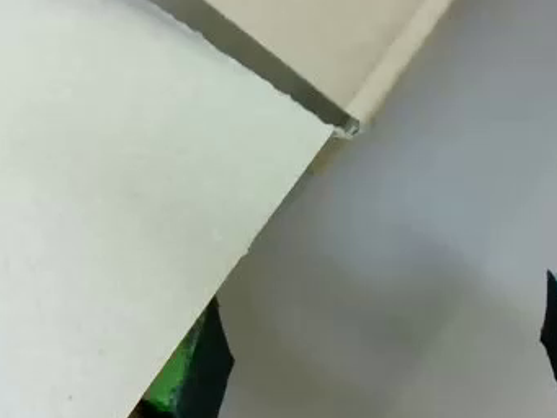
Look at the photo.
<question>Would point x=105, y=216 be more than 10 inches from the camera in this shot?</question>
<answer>No.</answer>
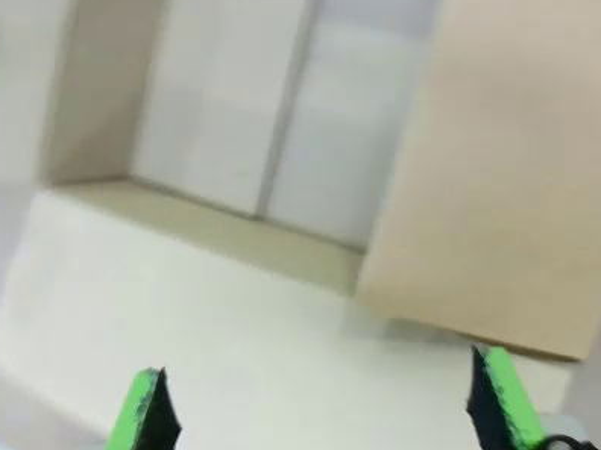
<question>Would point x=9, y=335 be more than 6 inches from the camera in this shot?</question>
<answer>Yes.</answer>
